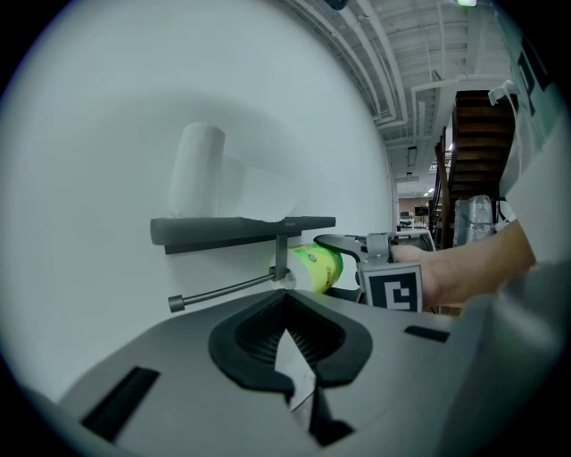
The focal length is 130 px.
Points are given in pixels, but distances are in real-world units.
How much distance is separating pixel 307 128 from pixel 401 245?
0.385 m

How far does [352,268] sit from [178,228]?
2.306 feet

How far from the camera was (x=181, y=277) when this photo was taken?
0.160m

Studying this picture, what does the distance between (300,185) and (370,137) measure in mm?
1348

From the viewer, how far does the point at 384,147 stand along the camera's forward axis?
1.967 metres

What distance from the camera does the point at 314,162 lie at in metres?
0.369

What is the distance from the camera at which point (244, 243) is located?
0.746 feet

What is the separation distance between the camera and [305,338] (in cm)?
8.1

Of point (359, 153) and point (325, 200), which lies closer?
point (325, 200)

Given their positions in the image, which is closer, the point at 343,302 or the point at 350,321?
the point at 350,321

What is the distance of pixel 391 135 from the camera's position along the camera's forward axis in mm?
1850

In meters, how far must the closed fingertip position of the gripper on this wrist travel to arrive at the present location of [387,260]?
0.108

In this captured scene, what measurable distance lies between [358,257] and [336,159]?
0.426m

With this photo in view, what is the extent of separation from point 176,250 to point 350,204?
617 mm

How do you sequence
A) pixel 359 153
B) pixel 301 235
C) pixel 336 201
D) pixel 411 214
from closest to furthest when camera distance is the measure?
pixel 301 235 → pixel 336 201 → pixel 359 153 → pixel 411 214

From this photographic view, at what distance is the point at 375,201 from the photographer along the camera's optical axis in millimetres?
985

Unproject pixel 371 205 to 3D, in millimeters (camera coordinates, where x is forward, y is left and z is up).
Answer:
(884, -622, 160)

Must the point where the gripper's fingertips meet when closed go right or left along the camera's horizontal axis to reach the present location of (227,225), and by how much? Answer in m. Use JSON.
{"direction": "left", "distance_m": 0.060}

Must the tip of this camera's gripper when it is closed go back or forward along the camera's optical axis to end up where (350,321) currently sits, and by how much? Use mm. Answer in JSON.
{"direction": "back", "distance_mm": 52}

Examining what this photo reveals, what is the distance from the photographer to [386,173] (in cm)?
177.9

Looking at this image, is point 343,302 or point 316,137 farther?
point 316,137

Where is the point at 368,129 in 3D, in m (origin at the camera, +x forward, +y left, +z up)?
(1.006, -0.781, 0.940)

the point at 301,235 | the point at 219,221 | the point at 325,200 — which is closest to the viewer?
the point at 219,221

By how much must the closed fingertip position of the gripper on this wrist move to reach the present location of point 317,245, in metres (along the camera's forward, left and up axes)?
(0.124, -0.046, 0.022)

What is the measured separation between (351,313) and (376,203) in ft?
3.997

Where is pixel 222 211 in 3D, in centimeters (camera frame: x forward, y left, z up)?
(19.6, 9.9, 2.4)

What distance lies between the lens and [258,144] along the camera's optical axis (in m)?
0.237
